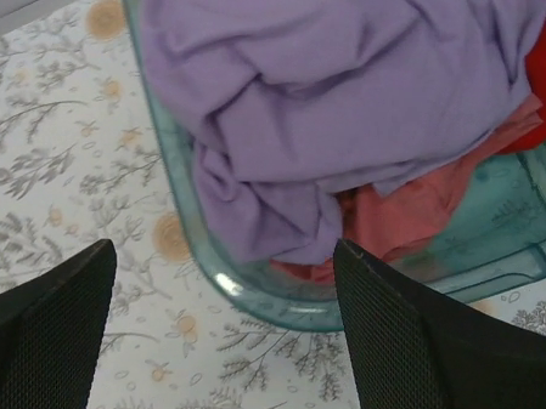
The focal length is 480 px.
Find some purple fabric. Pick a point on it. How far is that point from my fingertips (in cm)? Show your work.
Where the fingertips would meet: pixel (223, 251), depth ≈ 14.9 cm
Purple fabric: pixel (320, 74), depth ≈ 23.9 cm
Forward = object depth - fingertip depth = 23.9 - 14.9 = 9.0 cm
Right of the fingertips ≈ 4.8 cm
Down from the fingertips ≈ -7.7 cm
Total distance = √(forward² + right² + down²) = √(9.0² + 4.8² + (-7.7)²) = 12.8 cm
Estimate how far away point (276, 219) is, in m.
0.281
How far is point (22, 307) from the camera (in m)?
0.090
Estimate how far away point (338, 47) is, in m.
0.233
